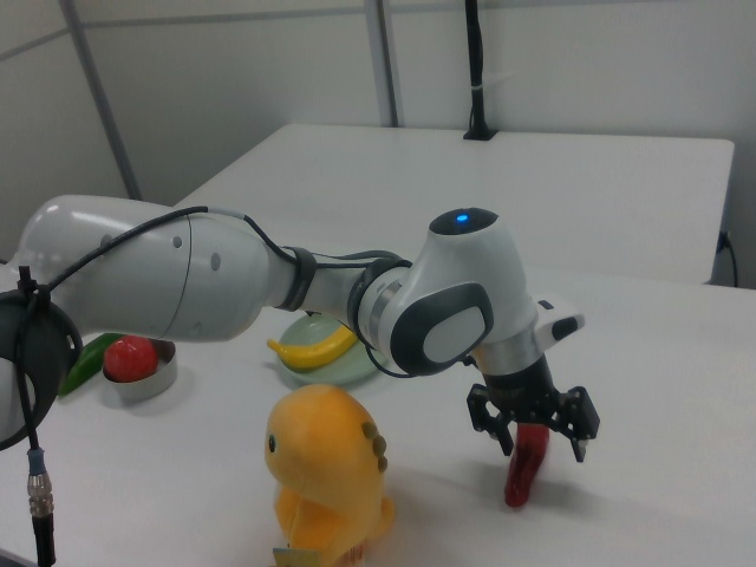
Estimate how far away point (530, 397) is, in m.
0.79
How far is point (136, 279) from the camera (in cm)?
53.6
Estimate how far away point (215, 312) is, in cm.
56.8
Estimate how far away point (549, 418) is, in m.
0.82
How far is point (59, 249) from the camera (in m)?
0.52
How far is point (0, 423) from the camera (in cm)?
46.8
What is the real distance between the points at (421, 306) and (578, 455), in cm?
31.5
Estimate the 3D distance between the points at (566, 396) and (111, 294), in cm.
51.1
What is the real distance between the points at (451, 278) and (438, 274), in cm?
1.3
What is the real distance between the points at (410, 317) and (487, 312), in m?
0.08
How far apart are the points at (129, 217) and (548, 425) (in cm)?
52.5
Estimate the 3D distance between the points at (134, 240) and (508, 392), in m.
0.44
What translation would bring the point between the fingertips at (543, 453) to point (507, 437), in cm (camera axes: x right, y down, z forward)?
-4.3, -1.6, 1.4
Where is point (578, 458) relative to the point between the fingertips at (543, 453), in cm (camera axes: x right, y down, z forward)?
3.2, -0.1, -3.6
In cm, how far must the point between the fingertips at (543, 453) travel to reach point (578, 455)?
5.1
